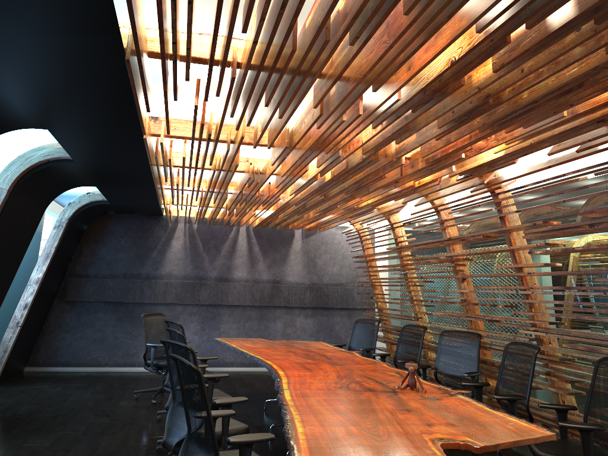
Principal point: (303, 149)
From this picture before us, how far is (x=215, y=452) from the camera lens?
3.02 m

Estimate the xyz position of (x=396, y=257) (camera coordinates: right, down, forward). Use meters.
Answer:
(1.51, 1.77, 8.52)

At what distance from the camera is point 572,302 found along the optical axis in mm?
4744

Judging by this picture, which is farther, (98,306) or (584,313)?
(98,306)

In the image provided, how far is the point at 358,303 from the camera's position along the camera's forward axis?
11517 millimetres

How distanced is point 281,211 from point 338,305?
12.0 feet

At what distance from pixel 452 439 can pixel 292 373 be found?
2.51 meters

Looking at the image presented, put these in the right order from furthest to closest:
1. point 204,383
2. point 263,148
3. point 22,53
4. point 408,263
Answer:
point 408,263 > point 263,148 > point 22,53 > point 204,383

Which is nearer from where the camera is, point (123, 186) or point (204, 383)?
point (204, 383)

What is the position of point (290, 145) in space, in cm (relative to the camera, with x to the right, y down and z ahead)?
(-13, -4, 488)

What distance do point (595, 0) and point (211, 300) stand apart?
9.89m

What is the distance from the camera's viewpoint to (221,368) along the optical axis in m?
10.6

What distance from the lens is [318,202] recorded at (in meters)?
7.81

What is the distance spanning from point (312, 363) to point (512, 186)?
3.73 meters

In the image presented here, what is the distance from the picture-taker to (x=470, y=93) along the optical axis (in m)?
3.37

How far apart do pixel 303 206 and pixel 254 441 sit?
5294 mm

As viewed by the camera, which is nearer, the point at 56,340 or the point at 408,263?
the point at 408,263

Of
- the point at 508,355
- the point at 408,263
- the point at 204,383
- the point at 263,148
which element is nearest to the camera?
the point at 204,383

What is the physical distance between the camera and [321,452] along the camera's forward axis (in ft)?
9.20

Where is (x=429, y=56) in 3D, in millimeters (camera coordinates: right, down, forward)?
(697, -517, 2890)

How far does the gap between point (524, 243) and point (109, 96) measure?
4.53 m

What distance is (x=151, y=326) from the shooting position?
8.06 metres

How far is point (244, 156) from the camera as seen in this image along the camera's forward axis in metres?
7.81
